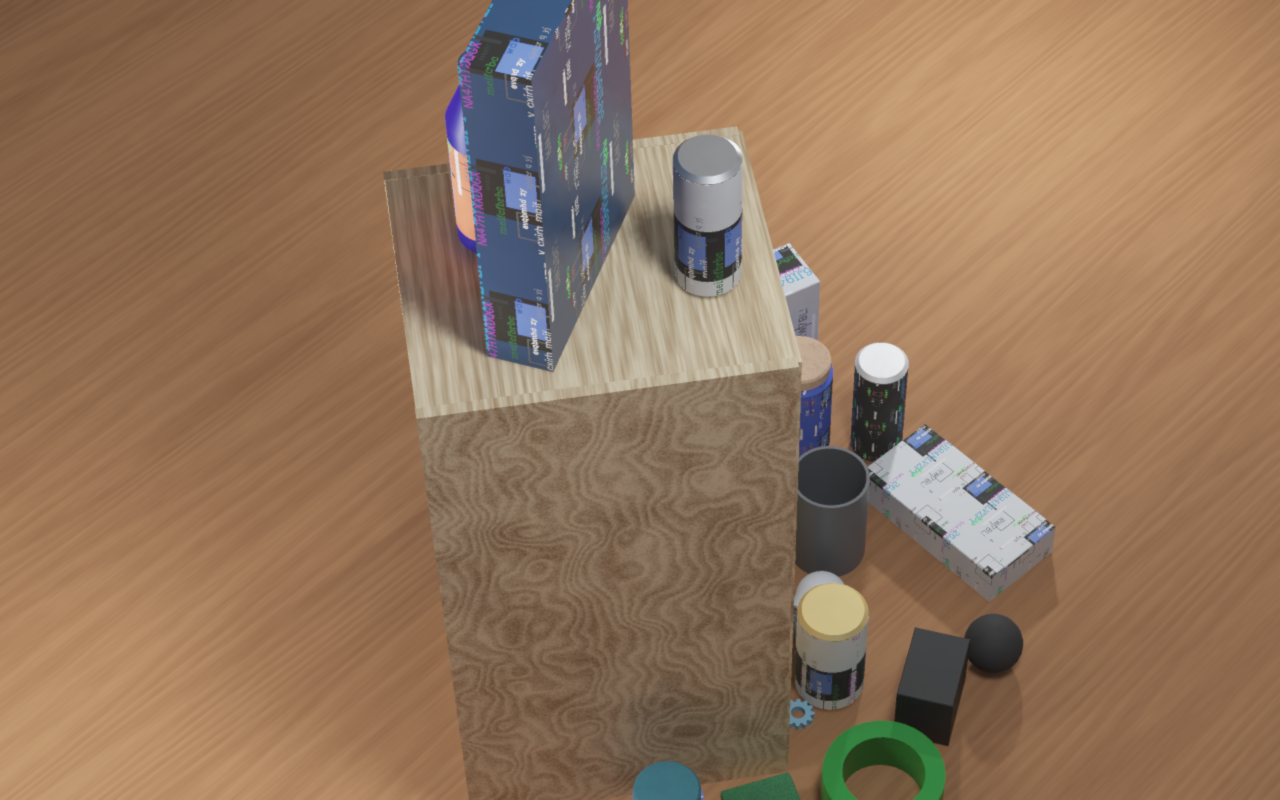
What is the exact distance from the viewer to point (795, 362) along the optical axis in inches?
81.88

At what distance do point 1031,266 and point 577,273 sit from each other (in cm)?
97.2

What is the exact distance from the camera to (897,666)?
259.8cm

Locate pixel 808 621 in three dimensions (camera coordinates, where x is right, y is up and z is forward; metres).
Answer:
(0.155, -0.204, 2.485)

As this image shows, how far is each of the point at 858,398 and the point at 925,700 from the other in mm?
347

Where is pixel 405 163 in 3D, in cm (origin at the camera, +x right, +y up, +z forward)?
(-26.5, 26.7, 305.1)

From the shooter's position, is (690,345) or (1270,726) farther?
(1270,726)

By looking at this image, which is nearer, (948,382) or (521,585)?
(521,585)

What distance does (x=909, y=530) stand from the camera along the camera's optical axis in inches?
105.90

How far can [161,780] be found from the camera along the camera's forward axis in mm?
2535

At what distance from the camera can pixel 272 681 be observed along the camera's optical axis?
102.51 inches

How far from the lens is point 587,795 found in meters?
2.502

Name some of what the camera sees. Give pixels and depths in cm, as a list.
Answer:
- ball [994,643]: 255.0 cm
- box [932,684]: 250.1 cm

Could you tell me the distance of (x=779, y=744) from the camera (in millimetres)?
2486

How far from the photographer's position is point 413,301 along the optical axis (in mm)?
2130

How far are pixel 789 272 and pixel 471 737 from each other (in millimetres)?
615

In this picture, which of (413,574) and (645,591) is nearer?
(645,591)

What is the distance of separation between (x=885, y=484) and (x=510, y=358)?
2.311 ft
